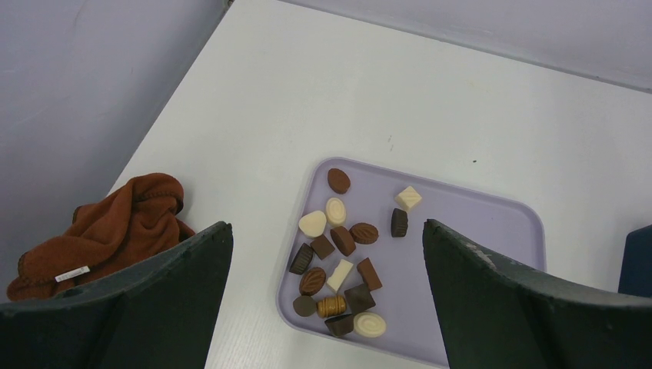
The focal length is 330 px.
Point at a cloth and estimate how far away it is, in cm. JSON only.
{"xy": [128, 227], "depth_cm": 33.2}
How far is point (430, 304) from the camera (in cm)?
37.9
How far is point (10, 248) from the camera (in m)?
0.342
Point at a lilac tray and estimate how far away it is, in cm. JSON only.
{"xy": [492, 219], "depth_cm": 43.5}
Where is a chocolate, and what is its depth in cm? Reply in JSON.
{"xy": [343, 238], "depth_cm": 38.8}
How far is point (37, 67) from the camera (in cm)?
32.2
